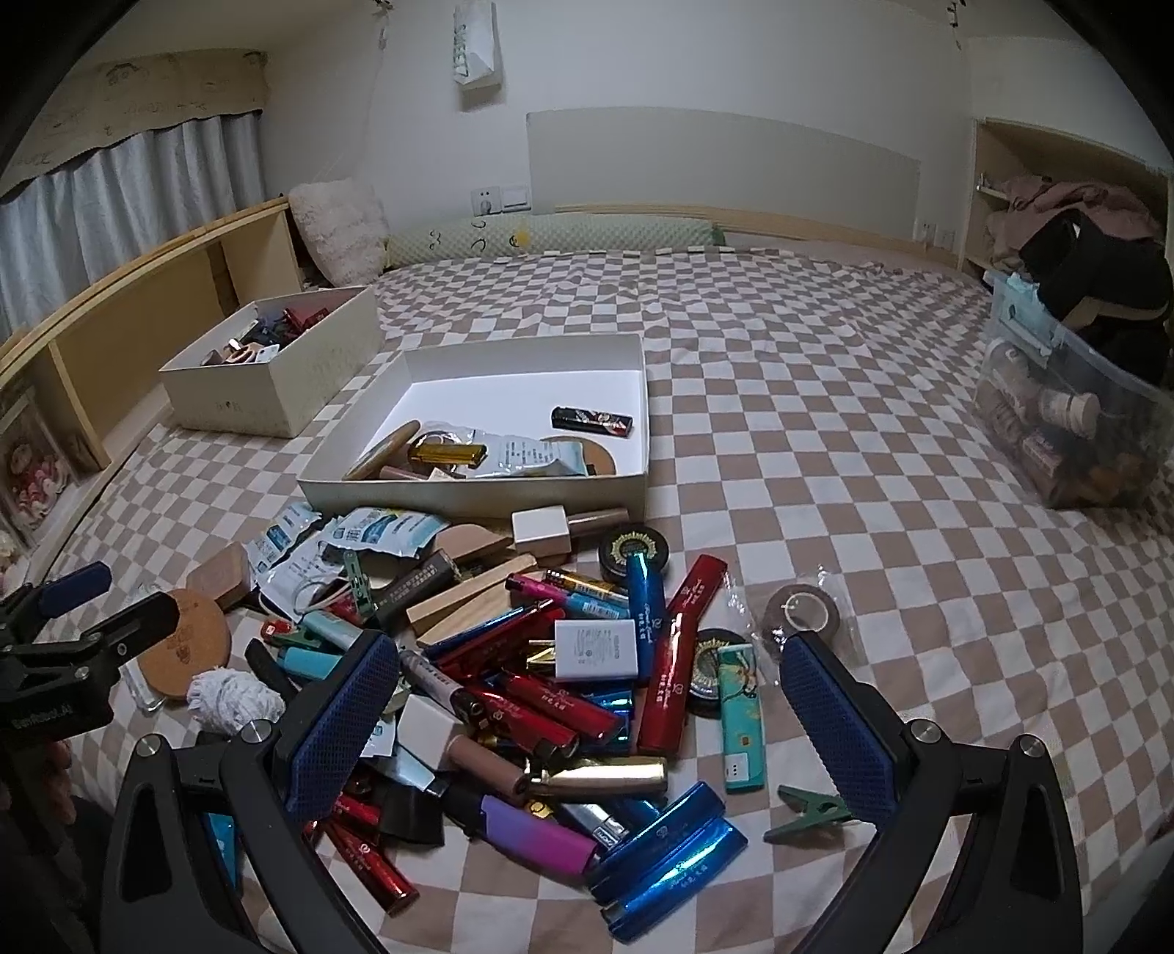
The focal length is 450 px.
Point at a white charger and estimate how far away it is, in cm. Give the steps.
Location: (595, 650)
Edges: (555, 651), (637, 649)
Apparent size = sqrt((637 - 555)**2 + (651 - 649)**2) = 82 px
True size ~ 4.6 cm
Depth = focal length * true size / apparent size = 450 * 4.6 / 82 = 25.2 cm
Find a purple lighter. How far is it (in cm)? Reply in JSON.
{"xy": [529, 834], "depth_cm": 17.1}
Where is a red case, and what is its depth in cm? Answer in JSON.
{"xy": [679, 654], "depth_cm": 23.9}
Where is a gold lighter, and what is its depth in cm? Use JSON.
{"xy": [602, 778], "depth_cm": 19.6}
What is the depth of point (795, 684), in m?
0.098
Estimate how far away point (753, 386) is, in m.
0.504
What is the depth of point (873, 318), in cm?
66.5
